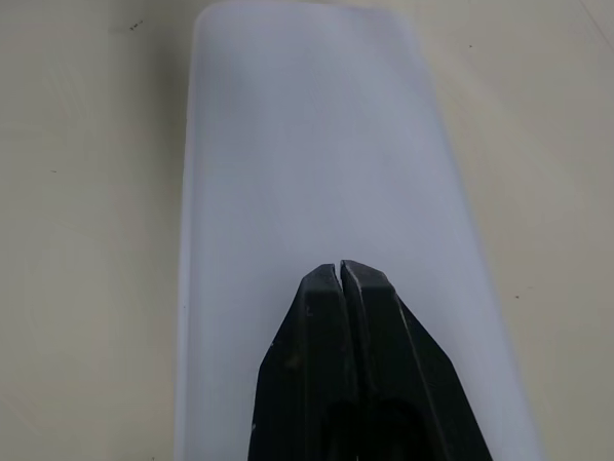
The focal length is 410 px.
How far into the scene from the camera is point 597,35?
0.728 feet

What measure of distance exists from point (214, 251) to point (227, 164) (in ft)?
0.12

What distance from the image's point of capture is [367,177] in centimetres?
12.3

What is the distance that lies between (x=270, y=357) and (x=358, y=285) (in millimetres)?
20

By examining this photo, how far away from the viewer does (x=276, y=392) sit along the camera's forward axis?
0.202ft

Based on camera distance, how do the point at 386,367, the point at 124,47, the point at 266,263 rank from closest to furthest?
the point at 386,367, the point at 266,263, the point at 124,47

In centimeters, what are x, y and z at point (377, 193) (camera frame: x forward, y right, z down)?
(12.1, 2.1, -1.1)

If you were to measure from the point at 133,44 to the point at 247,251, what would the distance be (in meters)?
0.10

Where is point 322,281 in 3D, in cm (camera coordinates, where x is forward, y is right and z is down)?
(7.8, 0.3, 1.0)

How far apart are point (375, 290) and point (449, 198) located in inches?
2.93

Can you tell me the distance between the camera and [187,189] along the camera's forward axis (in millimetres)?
123

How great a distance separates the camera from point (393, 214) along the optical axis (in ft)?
0.39

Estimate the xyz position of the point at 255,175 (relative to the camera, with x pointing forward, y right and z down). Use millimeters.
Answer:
(115, -15, -16)

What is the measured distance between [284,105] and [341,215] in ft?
0.16

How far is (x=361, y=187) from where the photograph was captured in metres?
0.12

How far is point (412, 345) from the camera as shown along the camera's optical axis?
6.5 cm

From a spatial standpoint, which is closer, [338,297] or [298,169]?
[338,297]

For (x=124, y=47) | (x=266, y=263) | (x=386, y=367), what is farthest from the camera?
(x=124, y=47)

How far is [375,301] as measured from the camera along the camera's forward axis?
7.1cm

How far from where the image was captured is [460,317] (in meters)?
0.10

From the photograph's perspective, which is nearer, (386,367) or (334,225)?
(386,367)

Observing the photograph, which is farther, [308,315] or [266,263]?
[266,263]

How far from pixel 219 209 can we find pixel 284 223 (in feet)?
0.06
